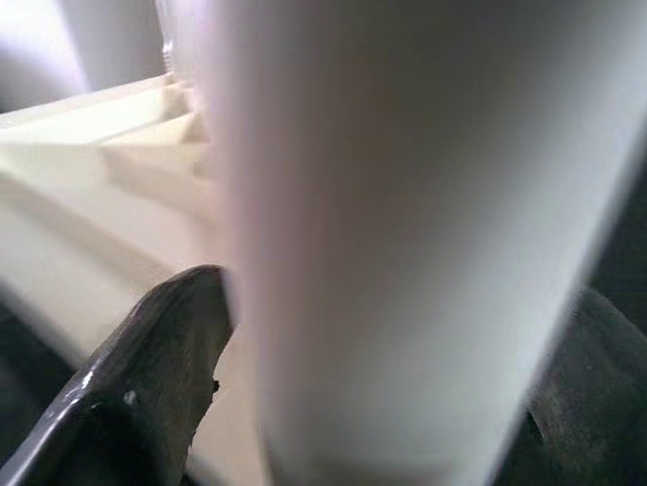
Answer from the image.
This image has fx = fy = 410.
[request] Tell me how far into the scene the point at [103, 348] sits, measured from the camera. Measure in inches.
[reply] ~3 inches
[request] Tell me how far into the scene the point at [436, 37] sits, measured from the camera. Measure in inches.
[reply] ~2 inches
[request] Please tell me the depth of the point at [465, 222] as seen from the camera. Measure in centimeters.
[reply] ~6 centimeters
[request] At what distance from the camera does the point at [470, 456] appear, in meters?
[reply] ~0.07 meters
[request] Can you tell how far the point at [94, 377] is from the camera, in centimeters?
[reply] ~6 centimeters
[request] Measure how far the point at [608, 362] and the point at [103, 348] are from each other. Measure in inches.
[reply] ~3 inches
